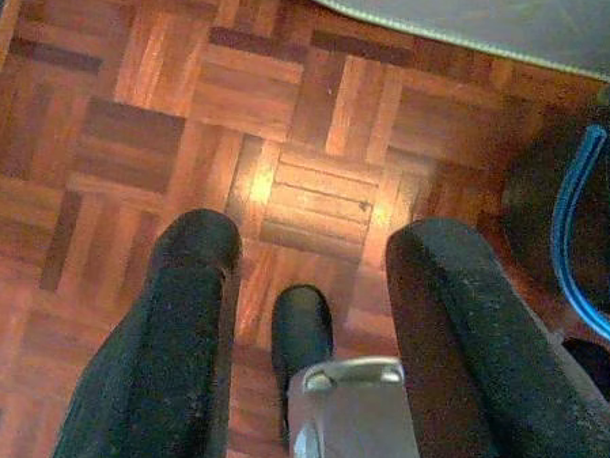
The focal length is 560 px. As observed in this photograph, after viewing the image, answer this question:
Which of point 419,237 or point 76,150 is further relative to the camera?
point 76,150

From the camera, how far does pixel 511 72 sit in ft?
2.176

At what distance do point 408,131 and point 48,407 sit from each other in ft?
1.745

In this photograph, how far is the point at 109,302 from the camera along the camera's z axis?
641 mm

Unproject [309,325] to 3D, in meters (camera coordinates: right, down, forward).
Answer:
(0.004, 0.105, 0.608)

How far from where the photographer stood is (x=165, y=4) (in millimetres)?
659

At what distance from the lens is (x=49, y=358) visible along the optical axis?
0.636m

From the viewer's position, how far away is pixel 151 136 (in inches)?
25.73

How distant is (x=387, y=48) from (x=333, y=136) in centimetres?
12.5

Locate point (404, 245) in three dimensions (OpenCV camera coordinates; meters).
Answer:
(0.017, 0.003, 0.100)

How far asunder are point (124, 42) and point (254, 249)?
298 millimetres

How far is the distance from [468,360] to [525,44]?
63.5 centimetres

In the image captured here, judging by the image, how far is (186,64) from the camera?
65.8 cm

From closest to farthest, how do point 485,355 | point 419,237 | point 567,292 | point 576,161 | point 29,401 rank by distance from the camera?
point 485,355
point 419,237
point 576,161
point 567,292
point 29,401

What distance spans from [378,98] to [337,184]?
0.372 feet

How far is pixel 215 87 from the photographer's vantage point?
65.7 centimetres

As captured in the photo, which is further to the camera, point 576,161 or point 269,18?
point 269,18

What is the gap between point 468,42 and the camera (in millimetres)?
651

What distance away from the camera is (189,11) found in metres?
0.659

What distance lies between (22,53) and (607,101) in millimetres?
632

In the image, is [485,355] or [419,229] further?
[419,229]

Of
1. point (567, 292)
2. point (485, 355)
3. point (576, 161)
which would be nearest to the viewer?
point (485, 355)

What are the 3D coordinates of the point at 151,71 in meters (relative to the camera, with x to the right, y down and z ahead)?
(-0.187, -0.191, 0.657)
